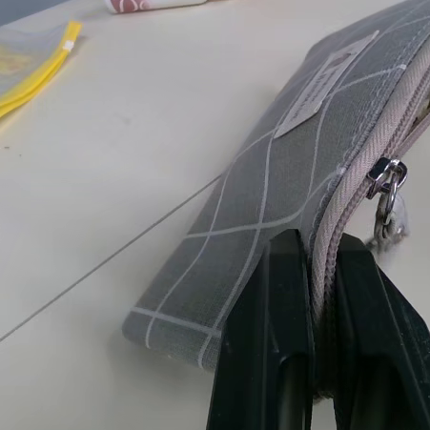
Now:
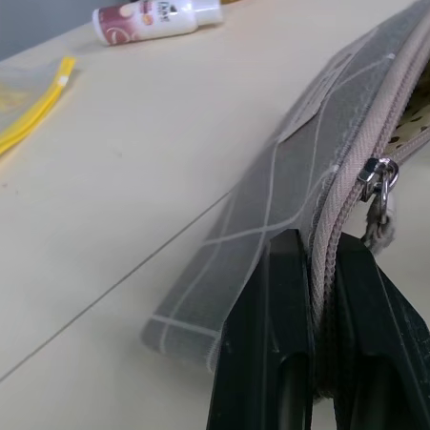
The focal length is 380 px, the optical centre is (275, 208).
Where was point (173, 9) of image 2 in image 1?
out of view
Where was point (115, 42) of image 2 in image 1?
[123, 10]
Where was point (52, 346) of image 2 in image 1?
[52, 307]
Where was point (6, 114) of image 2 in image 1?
[8, 77]
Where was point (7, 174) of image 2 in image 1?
[8, 137]
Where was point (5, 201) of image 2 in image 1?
[6, 163]
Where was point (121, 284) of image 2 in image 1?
[124, 249]
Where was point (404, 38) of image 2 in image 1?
moved
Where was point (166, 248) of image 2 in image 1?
[170, 215]
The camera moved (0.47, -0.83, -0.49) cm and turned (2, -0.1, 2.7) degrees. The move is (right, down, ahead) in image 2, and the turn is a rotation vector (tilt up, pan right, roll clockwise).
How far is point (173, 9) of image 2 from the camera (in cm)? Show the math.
Same point in image 1: out of view, so can't triangulate
Depth ≈ 42.8 cm
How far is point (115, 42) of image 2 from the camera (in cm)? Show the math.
Same point in image 1: (123, 10)
Lens distortion: small
With the camera's turn undone = (123, 10) rotated by (-2, 0.1, -2.7) degrees = (118, 34)
Disparity in y = 34 - 42 = -8 px, too small to triangulate
Depth ≈ 44.7 cm
